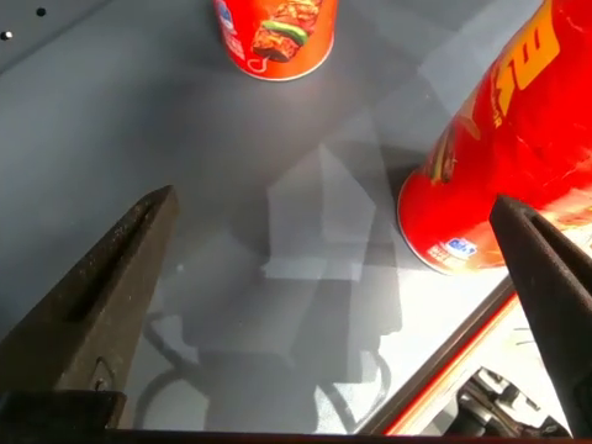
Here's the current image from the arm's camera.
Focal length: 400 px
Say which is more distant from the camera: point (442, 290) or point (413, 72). point (413, 72)
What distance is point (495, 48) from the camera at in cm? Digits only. 24.9
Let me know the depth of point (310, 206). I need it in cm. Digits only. 22.1
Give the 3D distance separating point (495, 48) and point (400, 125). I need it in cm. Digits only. 8.3
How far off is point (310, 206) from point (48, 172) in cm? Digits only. 14.7
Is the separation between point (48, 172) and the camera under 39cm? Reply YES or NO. YES
